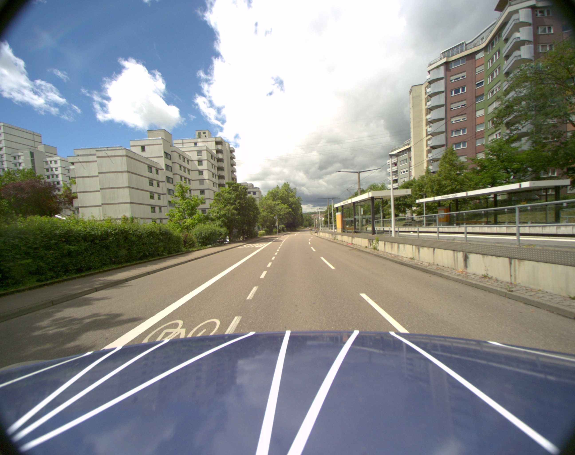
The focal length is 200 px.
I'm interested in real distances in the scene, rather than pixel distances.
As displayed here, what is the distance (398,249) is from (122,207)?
145 ft

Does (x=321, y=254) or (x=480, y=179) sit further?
(x=480, y=179)

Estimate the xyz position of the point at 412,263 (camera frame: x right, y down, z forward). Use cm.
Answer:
(490, 134, 797)

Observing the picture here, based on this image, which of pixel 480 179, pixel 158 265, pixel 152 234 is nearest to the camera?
pixel 158 265

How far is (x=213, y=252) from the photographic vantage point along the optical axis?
15.1 metres

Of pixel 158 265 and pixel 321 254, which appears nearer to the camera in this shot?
pixel 158 265

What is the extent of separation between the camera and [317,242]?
75.9 ft

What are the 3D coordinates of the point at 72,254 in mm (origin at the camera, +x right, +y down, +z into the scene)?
(-7444, 845, 6954)

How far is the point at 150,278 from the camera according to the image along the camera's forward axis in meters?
7.69

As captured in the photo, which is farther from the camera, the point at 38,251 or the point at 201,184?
the point at 201,184

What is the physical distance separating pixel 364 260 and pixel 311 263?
2614 millimetres

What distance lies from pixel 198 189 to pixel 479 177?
6035 centimetres

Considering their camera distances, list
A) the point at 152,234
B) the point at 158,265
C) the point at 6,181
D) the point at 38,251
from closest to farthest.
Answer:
the point at 38,251 < the point at 158,265 < the point at 152,234 < the point at 6,181

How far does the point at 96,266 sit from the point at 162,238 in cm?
407

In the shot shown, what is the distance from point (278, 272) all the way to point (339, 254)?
5713 millimetres

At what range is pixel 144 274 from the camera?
25.7 ft

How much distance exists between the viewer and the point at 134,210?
120 feet

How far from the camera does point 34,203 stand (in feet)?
126

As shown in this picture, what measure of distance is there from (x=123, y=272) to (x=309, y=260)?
832cm

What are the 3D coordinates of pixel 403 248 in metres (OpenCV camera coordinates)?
(5.02, 0.82, 8.84)

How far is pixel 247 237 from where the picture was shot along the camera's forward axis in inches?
1261

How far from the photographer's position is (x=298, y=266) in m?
8.96

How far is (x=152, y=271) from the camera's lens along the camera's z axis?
8.51m
